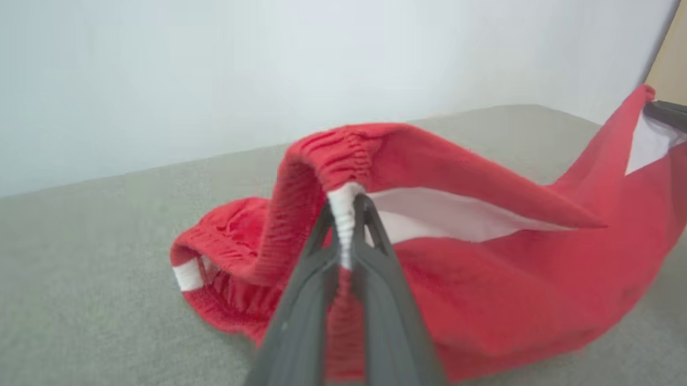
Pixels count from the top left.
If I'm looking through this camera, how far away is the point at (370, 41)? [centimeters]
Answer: 59.8 centimeters
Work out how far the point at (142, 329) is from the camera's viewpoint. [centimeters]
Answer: 19.2 centimeters
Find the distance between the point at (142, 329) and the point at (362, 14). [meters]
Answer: 0.568 meters
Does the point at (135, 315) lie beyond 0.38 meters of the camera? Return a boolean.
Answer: False
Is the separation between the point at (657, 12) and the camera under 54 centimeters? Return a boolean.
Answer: False
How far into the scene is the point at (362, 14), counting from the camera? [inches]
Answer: 22.4 inches
